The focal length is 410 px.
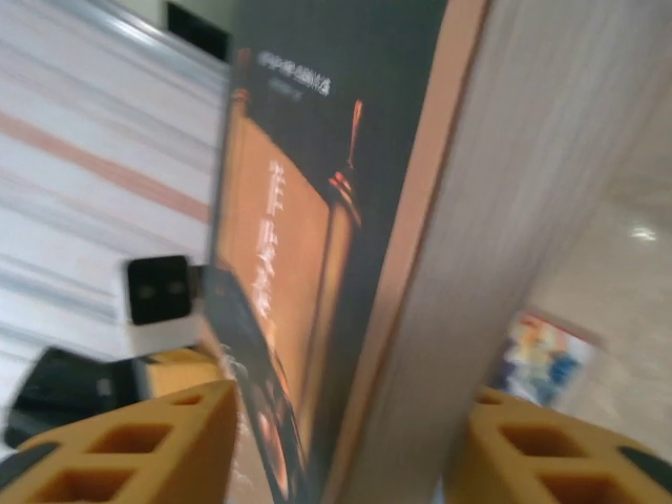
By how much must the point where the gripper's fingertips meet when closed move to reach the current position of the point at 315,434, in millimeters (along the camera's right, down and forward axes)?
(-5, 1, -13)

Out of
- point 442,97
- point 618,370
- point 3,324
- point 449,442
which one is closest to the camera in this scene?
point 442,97

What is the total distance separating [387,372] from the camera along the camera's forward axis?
0.063m

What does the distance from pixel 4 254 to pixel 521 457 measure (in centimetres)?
74.7

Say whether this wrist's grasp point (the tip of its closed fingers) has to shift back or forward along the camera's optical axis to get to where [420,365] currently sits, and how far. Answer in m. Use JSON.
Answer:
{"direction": "back", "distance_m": 0.030}

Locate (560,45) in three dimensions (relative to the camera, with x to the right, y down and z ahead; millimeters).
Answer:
(26, -24, 48)

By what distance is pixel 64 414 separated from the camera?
0.836ft

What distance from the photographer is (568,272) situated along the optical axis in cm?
40.7

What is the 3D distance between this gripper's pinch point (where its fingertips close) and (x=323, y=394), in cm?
1.9

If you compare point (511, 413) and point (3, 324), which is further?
point (3, 324)

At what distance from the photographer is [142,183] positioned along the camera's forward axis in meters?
0.672

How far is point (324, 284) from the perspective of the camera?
78mm

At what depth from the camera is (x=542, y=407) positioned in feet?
0.249

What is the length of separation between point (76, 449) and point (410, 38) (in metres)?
0.079

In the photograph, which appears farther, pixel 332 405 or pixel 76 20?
pixel 76 20

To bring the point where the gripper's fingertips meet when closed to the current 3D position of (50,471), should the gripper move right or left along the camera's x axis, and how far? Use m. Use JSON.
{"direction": "left", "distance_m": 0.042}

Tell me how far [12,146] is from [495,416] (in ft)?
2.478

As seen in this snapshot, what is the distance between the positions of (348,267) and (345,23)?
0.044 metres

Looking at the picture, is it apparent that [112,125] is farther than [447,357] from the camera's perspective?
Yes

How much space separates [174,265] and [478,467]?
0.216 meters

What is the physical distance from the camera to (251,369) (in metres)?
0.123

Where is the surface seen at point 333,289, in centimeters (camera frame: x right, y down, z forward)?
(-0.1, 0.7, 7.5)

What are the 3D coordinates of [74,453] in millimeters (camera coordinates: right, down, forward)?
(-40, 31, 62)

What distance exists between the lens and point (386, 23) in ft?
0.202

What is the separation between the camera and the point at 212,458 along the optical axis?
0.256 feet

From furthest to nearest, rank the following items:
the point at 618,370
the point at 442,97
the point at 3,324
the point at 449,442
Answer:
the point at 3,324 → the point at 618,370 → the point at 449,442 → the point at 442,97

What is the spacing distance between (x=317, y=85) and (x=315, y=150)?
0.043 feet
